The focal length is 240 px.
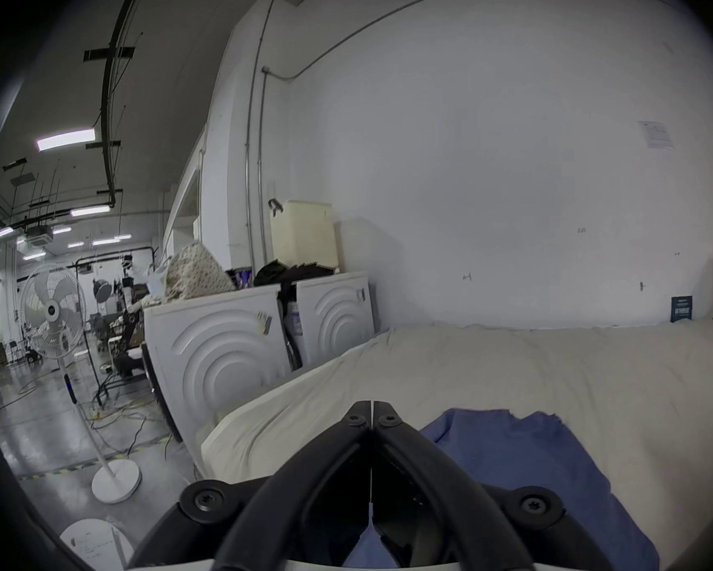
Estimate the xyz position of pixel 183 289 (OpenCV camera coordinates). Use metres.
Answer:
(-0.615, 0.007, 0.705)

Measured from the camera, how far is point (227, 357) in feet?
2.555

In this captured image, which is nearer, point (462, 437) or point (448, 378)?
point (462, 437)

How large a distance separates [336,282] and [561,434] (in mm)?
1144

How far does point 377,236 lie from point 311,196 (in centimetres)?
77.2

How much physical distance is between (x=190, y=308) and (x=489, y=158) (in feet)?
4.939

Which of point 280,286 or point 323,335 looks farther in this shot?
point 323,335

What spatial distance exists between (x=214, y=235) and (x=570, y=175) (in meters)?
2.568

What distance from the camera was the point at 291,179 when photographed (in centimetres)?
210.0

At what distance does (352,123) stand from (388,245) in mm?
1009

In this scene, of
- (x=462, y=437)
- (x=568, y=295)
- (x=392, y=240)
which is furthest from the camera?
(x=392, y=240)

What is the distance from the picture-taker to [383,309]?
1599 mm

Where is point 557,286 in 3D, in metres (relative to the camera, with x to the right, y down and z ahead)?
(0.980, -0.007, 0.887)

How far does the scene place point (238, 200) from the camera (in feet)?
5.676

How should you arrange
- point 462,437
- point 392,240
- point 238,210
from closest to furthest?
point 462,437
point 392,240
point 238,210

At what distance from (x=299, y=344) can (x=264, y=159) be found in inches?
68.30

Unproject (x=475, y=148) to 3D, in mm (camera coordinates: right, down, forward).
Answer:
(630, -759, 1061)

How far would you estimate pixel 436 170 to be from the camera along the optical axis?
123.2cm

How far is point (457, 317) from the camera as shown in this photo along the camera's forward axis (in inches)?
49.83

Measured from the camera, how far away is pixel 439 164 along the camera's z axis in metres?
1.210

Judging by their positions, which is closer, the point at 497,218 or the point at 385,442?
the point at 385,442

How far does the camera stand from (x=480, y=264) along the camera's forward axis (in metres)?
1.146

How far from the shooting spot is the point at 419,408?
50.7 cm
